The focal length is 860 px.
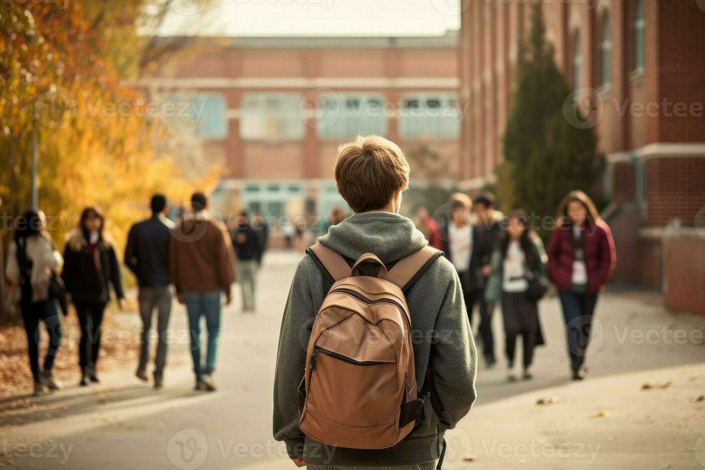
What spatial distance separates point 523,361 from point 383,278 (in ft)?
22.8

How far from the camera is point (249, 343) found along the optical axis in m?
12.4

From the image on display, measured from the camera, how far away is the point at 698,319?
532 inches

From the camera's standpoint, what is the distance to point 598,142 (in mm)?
21781

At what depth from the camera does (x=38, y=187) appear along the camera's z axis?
43.6 ft

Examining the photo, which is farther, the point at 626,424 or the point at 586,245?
the point at 586,245

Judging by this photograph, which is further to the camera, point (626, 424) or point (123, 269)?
point (123, 269)

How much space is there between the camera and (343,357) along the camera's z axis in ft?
8.60

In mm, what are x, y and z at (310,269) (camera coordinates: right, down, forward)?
(-142, 114, 2898)

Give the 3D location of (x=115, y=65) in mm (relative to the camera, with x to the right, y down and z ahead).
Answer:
(-4951, -3538, 18110)

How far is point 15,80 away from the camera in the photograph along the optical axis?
409 inches

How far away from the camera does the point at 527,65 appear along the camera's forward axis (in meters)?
22.4

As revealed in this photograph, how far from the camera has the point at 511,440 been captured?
6.47 meters

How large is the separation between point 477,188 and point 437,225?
29.2 metres

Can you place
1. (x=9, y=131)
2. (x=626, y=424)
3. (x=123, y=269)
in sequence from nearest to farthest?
(x=626, y=424) → (x=9, y=131) → (x=123, y=269)

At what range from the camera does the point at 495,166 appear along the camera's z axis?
24.6 m

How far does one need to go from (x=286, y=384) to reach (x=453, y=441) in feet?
12.8

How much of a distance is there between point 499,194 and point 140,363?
15794 mm

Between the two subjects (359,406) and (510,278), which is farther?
(510,278)

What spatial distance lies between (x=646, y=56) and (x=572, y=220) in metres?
11.3

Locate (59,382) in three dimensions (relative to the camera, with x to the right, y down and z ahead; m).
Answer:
(-3.05, 1.53, 9.00)

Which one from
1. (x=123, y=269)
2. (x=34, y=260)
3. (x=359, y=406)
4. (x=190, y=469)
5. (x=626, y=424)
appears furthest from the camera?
(x=123, y=269)

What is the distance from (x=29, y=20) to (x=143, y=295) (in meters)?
3.40
